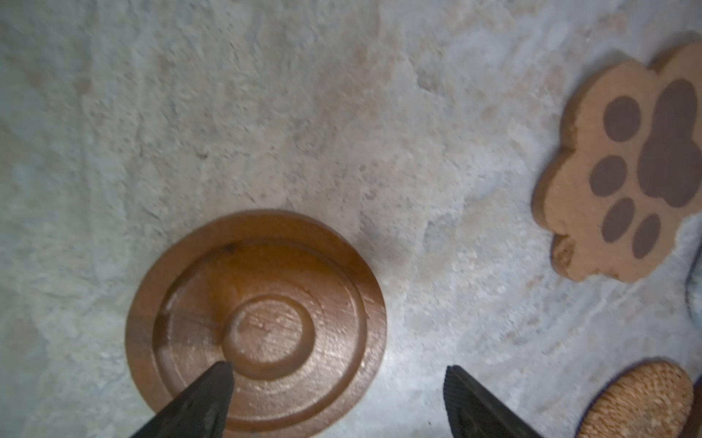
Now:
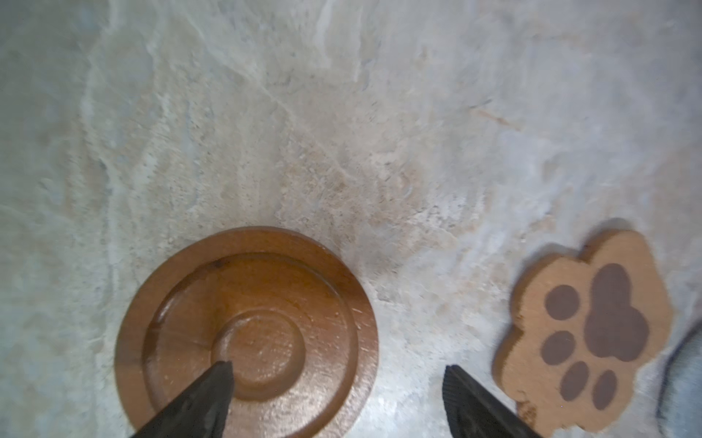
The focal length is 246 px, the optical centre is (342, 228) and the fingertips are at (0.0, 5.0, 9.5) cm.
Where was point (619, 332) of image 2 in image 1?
[674, 170]
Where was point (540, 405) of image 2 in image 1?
[579, 241]
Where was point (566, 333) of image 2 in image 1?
[620, 159]
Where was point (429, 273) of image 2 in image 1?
[478, 62]
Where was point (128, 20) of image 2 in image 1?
out of view
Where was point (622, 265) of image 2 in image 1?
[692, 83]
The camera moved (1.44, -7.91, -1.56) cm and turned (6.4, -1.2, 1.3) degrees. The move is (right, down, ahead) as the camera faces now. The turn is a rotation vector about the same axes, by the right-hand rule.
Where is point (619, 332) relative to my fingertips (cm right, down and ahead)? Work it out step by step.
In image 1: (674, 170)
Lens distortion: small
Corrected for the turn = (674, 170) rotated by (-6.4, 1.2, -1.3) degrees = (680, 190)
Disparity in y = 190 − 332 = -142 px
Pixels from centre = 190 − 228 = -38 px
Depth = (focal length × move down − pixels from centre × move ahead) / disparity = (246 × (-7.91) − (-38) × (-1.56)) / (-142) = (-1945.86 − 59.28) / (-142) = -2005.14 / (-142) = 14.1 cm
Right of the camera ≈ 16.0 cm
Down from the camera ≈ 5.6 cm
From the fingertips = (right, down, depth) − fingertips = (16.0, 5.6, 14.1) − (0.0, 5.0, 9.5) = (16.0, 0.6, 4.6) cm
Would closing now pinch that exact spot? no
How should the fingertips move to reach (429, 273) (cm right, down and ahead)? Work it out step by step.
In image 1: (478, 62)
Lens distortion: small
Corrected for the turn = (478, 62) rotated by (-6.4, 1.2, -1.3) degrees = (472, 95)
Disparity in y = 95 − 273 = -178 px
Pixels from centre = 95 − 228 = -133 px
Depth = (focal length × move down − pixels from centre × move ahead) / disparity = (246 × (-7.91) − (-133) × (-1.56)) / (-178) = (-1945.86 − 207.48) / (-178) = -2153.34 / (-178) = 12.1 cm
Right of the camera = (x − centre x) × depth / focal length = (429 − 342) × 12.1 / 246 = 4.3 cm
Down from the camera = (y − centre y) × depth / focal length = (273 − 228) × 12.1 / 246 = 2.2 cm
From the fingertips = (right, down, depth) − fingertips = (4.3, 2.2, 12.1) − (0.0, 5.0, 9.5) = (4.3, -2.8, 2.6) cm
Would closing now pinch that exact spot? no
